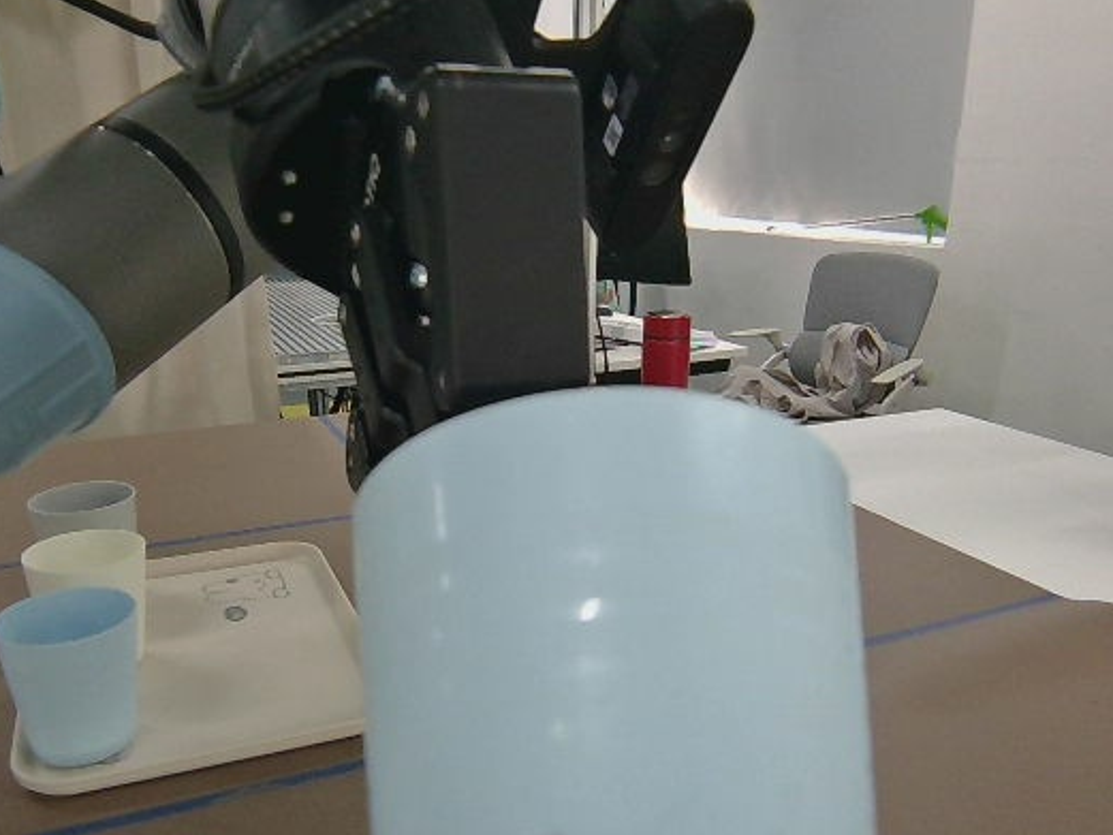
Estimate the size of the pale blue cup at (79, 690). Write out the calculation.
True size ~ 10.1 cm
Edge pixels: (57, 593), (96, 761)
Size in the image = sqrt((96 - 57)**2 + (761 - 593)**2) = 172 px
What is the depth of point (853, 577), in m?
0.164
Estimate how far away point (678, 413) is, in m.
0.154
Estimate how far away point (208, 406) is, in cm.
183.4
